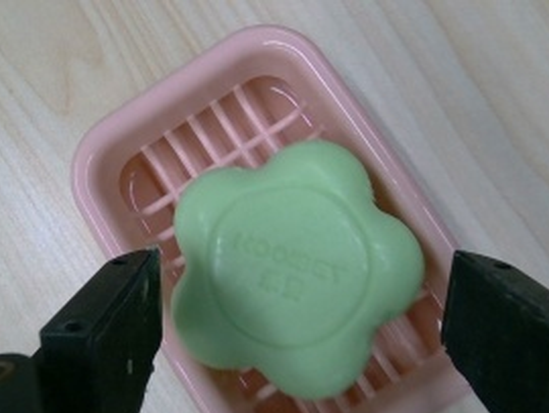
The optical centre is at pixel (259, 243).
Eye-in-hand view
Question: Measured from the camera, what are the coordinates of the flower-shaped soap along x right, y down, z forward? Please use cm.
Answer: 1.1, 0.5, 10.4

